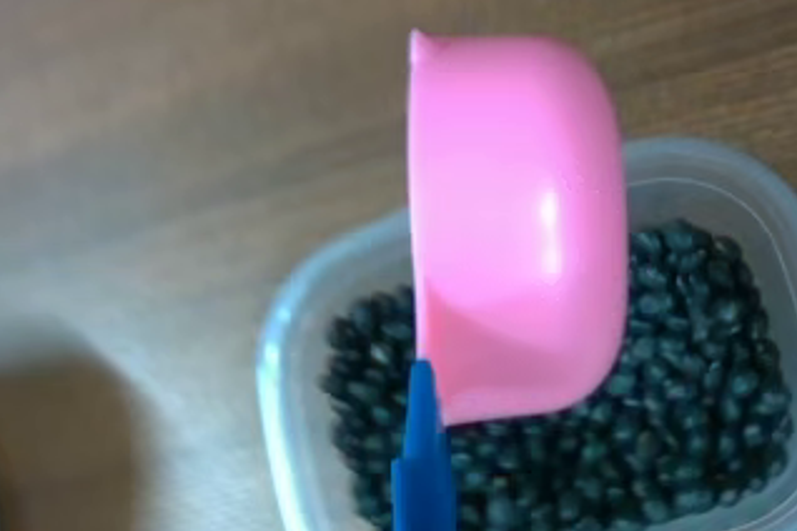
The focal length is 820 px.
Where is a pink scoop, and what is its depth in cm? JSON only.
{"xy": [515, 164], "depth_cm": 12.6}
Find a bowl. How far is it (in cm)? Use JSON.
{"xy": [698, 184], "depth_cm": 21.9}
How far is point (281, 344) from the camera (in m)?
0.24
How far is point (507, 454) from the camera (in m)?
0.26
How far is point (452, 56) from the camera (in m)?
0.14
